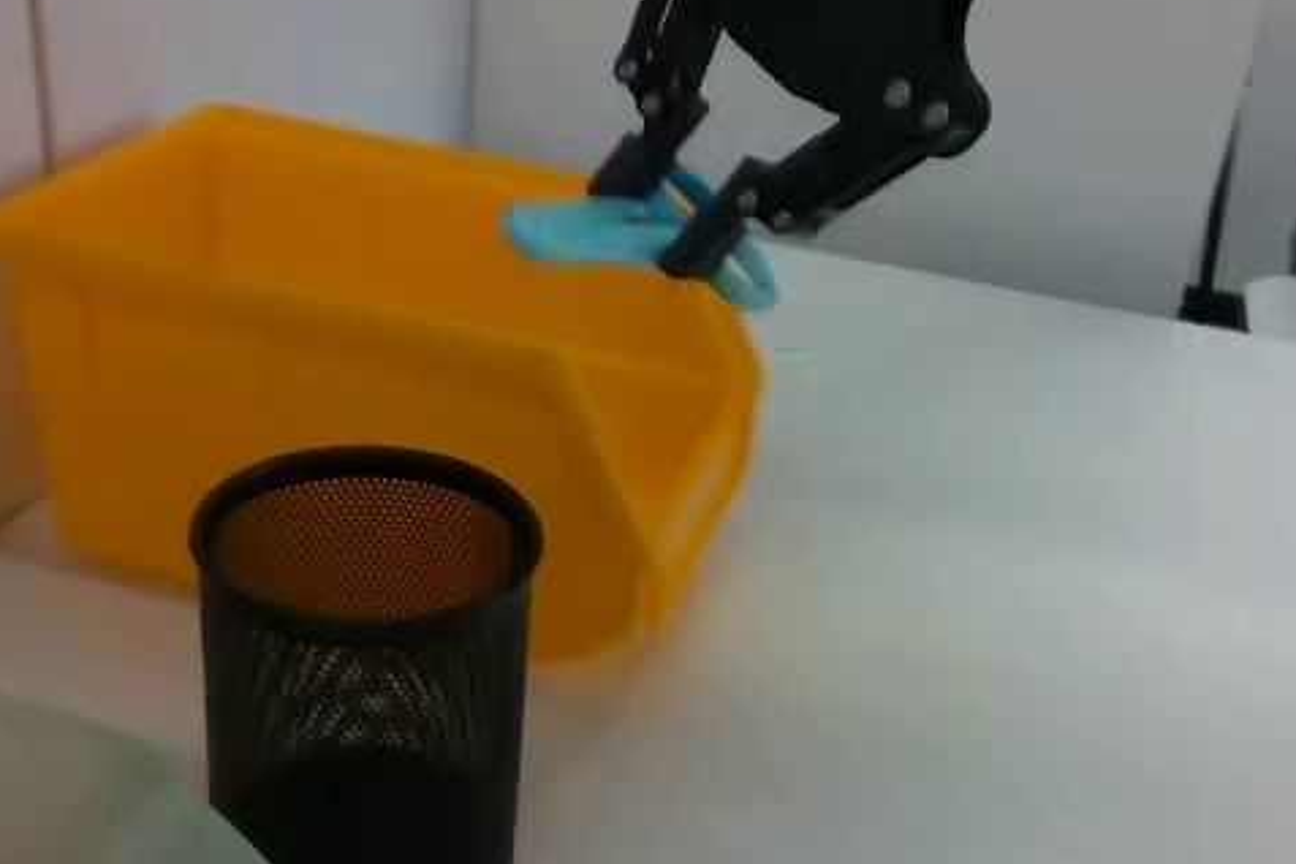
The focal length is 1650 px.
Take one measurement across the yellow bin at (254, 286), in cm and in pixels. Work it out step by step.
Physical size ≈ 24.5 cm
Edge pixels: (18, 302), (749, 455)
Size in pixels = √((749 - 18)² + (455 - 302)²) = 747 px
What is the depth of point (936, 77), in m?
0.357
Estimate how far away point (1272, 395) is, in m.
0.758
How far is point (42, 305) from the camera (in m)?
0.499
